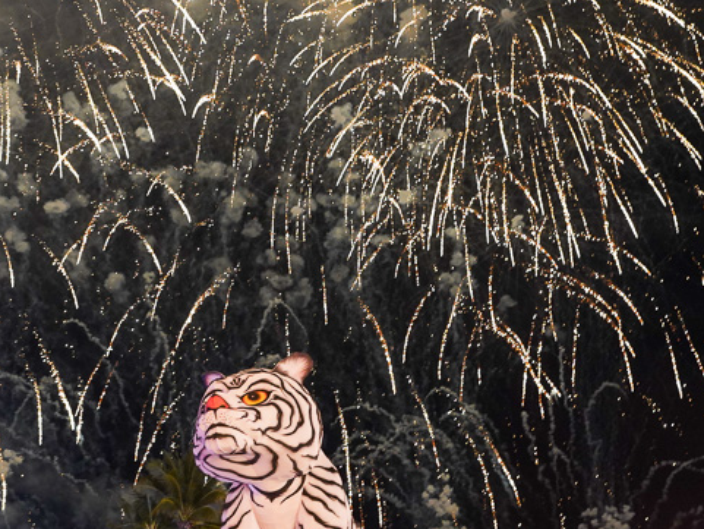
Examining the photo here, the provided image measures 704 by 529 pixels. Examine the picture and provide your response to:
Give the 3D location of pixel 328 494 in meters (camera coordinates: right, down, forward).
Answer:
(-0.43, 4.21, 15.88)

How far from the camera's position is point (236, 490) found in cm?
1618

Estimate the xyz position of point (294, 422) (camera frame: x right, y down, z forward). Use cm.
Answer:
(-105, 291, 1595)

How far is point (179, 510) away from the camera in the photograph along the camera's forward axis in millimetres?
40409

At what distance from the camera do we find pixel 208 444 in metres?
15.2

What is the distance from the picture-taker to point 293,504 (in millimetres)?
15647

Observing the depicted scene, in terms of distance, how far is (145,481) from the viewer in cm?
4165

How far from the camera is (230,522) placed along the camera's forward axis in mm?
15623

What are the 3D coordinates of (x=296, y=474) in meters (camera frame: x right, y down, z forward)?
(-1.02, 3.82, 15.79)

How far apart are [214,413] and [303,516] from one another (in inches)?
97.4

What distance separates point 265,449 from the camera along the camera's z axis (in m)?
15.4

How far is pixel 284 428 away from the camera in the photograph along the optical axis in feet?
51.7

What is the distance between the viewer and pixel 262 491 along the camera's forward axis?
15.7 metres
